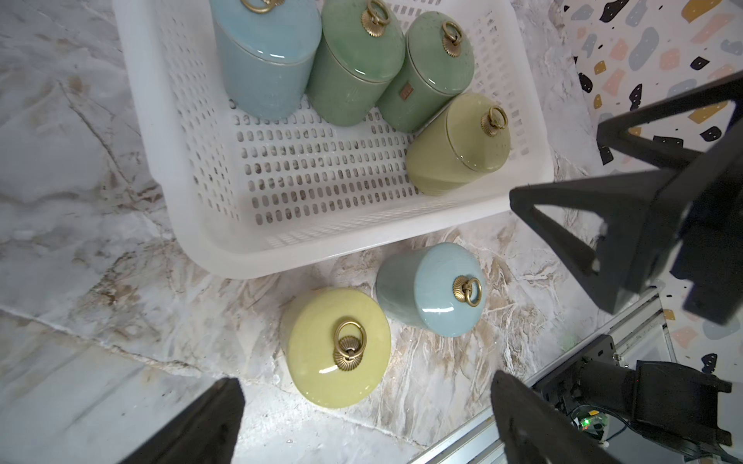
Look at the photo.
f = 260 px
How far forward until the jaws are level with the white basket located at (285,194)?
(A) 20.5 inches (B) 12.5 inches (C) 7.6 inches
(C) 7.6 inches
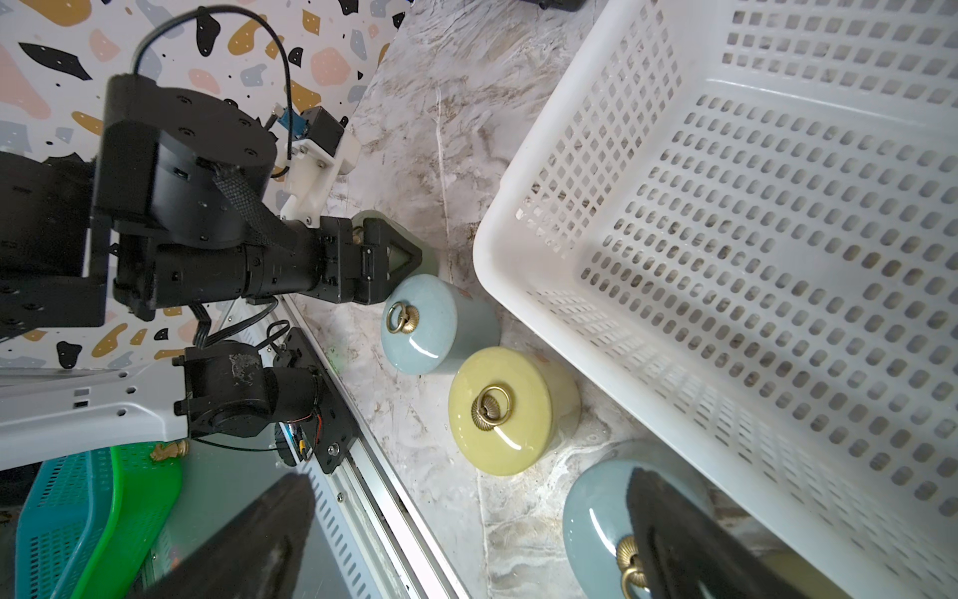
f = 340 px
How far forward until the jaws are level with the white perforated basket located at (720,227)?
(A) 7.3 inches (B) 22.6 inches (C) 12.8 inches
(A) 7.3 inches
